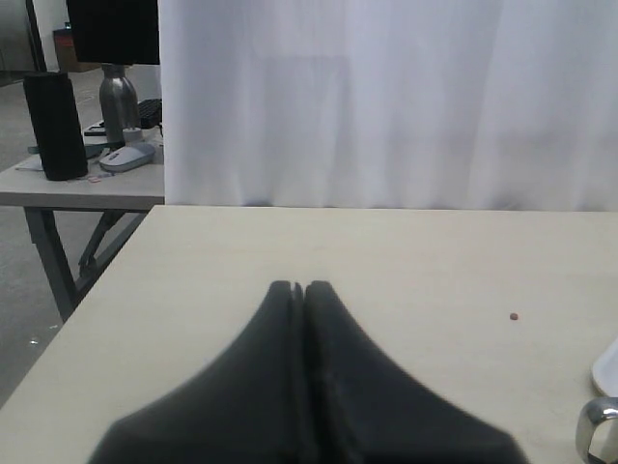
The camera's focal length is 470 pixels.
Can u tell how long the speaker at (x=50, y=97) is 7.4 inches
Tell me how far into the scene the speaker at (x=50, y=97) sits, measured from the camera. 32.4 inches
